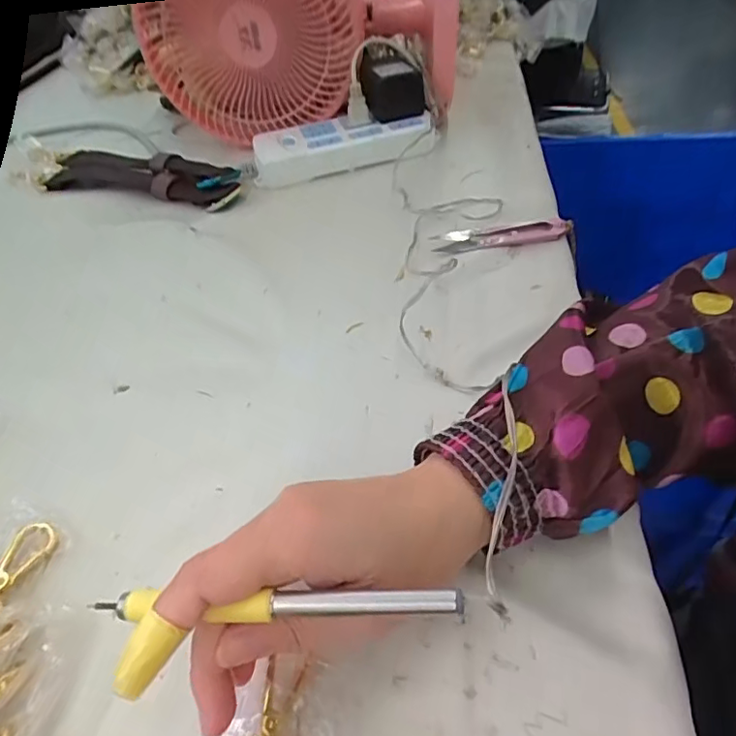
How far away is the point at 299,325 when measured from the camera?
1.324 feet

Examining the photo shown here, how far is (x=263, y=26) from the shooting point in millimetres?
551

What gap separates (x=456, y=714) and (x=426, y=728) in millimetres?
13

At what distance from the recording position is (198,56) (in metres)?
0.577

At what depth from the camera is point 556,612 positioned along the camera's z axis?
24.4cm

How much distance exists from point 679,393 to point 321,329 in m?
0.231

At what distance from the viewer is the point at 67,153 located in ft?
2.145

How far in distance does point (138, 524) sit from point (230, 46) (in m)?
0.497

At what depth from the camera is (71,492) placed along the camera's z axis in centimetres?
31.8

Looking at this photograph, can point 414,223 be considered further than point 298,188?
No

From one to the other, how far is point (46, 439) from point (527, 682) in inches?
12.04

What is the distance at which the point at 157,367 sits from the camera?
38.6 cm

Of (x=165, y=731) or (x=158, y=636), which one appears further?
(x=165, y=731)

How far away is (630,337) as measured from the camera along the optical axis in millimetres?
273

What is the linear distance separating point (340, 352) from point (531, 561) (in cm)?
18.5

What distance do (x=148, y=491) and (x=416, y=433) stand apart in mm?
159

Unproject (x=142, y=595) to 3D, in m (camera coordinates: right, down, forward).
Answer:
(-0.083, 0.083, 0.203)

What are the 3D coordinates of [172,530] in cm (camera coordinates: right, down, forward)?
(-10.5, 8.7, 29.8)

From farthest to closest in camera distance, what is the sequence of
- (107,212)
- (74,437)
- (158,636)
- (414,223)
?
1. (107,212)
2. (414,223)
3. (74,437)
4. (158,636)

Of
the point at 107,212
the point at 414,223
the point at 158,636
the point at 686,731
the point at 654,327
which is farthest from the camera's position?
the point at 107,212

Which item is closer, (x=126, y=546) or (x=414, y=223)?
(x=126, y=546)

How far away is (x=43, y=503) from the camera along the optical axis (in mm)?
313

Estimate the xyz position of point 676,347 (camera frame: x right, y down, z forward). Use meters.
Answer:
(0.147, -0.010, 0.263)
